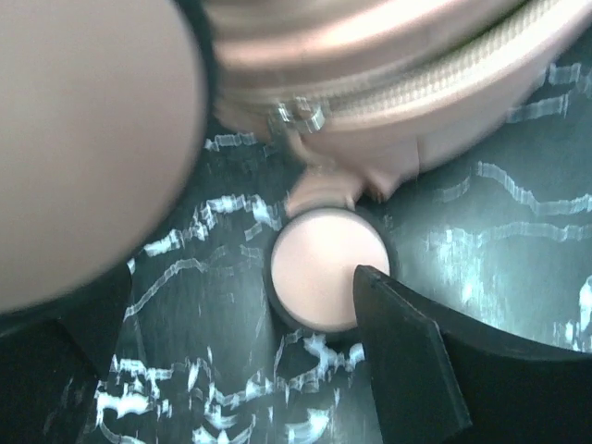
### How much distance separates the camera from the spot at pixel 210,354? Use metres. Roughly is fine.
0.22 metres.

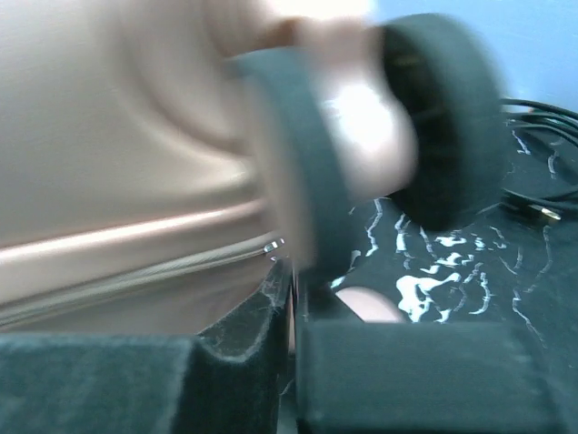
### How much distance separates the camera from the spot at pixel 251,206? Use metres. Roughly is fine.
0.14 metres.

